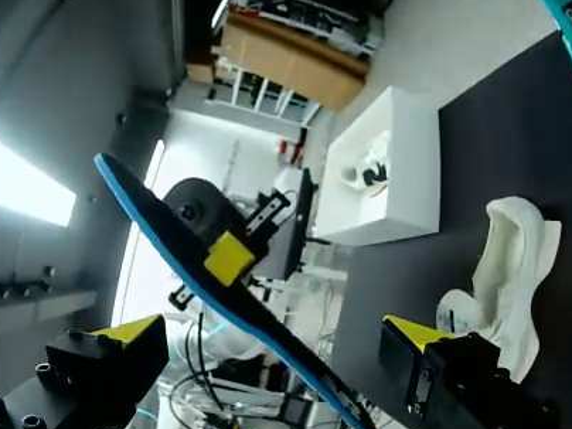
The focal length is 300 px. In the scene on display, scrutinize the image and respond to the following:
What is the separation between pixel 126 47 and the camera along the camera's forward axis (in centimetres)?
353.8

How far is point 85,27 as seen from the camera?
93.60 inches

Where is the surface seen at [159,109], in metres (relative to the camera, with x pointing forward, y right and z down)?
(4.803, -2.252, -1.881)

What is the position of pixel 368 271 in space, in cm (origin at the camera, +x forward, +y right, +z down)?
(79.6, 22.8, 15.5)

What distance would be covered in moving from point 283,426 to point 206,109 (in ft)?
16.010

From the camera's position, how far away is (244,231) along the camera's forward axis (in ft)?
0.882

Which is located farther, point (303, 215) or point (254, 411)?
point (254, 411)

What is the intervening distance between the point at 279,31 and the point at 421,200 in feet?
10.386

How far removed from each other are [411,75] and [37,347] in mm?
5483

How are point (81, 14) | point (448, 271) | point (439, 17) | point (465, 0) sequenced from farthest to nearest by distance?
point (81, 14) > point (439, 17) > point (465, 0) > point (448, 271)

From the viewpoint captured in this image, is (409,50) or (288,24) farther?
(288,24)

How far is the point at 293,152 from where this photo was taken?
5111mm

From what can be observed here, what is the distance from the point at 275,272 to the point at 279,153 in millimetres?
3529

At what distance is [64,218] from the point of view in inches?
78.55

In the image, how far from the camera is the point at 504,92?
41.8cm

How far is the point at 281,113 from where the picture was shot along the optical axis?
4.927 m

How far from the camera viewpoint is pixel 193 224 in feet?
0.911
